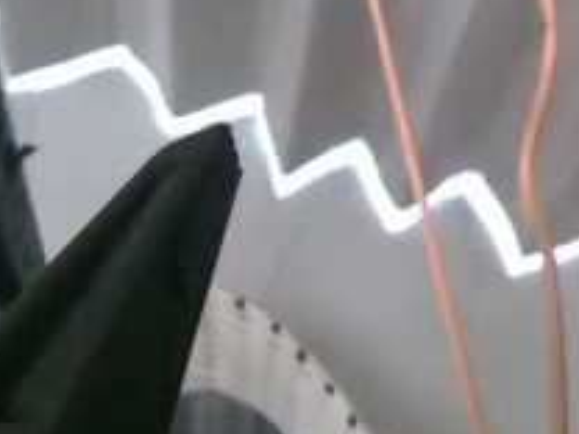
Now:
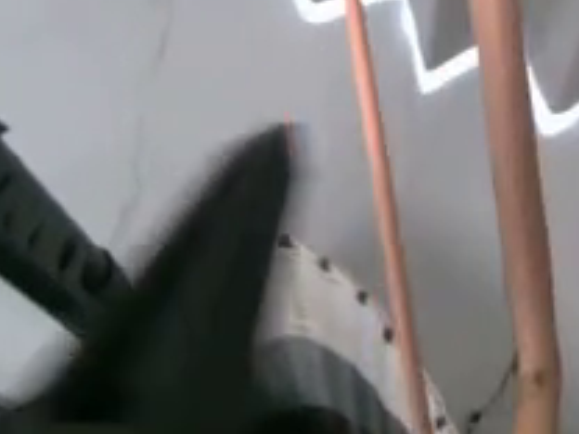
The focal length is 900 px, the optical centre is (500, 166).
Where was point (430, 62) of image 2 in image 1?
[287, 166]
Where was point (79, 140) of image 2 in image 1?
out of view
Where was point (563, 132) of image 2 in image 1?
[414, 225]
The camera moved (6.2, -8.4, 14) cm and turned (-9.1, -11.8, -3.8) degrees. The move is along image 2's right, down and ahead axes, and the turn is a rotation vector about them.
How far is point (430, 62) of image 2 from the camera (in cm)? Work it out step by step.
In image 1: (287, 166)
Lens distortion: small
Corrected for the turn = (287, 166) rotated by (9.1, 11.8, 3.8) degrees = (480, 15)
Parallax in x = 480 − 430 = 50 px
Pixels from centre = 480 − 500 = -20 px
Depth = (focal length × move right − pixels from centre × move ahead) / parallax = (900 × 6.2 − (-20) × 14) / 50 = (5580 − (-280)) / 50 = 5860 / 50 = 117.2 cm
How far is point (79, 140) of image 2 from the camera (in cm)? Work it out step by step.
In image 1: out of view, so can't triangulate
Depth by eye ≈ 109.2 cm
